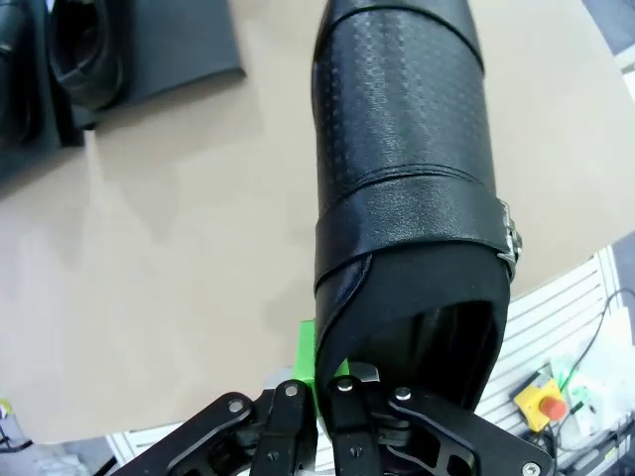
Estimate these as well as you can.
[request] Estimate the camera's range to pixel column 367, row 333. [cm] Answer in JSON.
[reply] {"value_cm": 9.6}
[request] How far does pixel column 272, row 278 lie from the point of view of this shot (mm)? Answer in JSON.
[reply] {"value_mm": 412}
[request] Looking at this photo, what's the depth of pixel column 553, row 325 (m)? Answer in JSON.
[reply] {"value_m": 0.558}
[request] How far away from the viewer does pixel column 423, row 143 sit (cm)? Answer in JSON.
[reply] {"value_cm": 10.5}
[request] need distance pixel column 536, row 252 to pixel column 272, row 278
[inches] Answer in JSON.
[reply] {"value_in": 13.7}
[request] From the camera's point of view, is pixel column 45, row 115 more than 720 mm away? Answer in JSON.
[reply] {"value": false}
